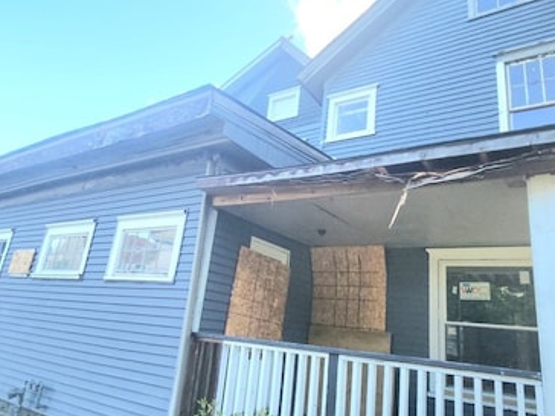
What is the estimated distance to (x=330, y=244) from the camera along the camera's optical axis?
5.93 meters

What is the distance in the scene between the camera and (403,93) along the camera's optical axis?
22.7 ft

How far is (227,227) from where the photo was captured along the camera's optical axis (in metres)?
4.81

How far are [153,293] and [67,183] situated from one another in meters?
3.35

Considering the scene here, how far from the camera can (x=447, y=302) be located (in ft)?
17.1

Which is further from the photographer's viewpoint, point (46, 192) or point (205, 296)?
point (46, 192)

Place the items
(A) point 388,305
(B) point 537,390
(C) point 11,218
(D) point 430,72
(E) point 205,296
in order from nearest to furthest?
(B) point 537,390 → (E) point 205,296 → (A) point 388,305 → (D) point 430,72 → (C) point 11,218

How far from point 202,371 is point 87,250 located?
2.89m

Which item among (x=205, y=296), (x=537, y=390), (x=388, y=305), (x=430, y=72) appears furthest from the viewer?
(x=430, y=72)

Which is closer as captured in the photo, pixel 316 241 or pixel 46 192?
pixel 316 241

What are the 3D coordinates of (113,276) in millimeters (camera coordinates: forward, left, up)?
(5361, 2229, -946)

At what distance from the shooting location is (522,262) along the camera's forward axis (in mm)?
4737

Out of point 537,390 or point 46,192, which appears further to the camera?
point 46,192

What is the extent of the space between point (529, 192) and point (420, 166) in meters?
0.81

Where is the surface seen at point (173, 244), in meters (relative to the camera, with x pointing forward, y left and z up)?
(4.84, 1.29, -0.46)

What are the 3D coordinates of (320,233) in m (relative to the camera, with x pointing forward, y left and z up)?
(5.32, -0.64, -0.37)

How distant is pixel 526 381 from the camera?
2382 millimetres

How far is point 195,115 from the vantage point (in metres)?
4.61

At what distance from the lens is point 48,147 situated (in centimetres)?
666

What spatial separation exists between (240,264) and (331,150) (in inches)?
134

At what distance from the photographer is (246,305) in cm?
493

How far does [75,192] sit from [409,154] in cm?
585

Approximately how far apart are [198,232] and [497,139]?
3.27m
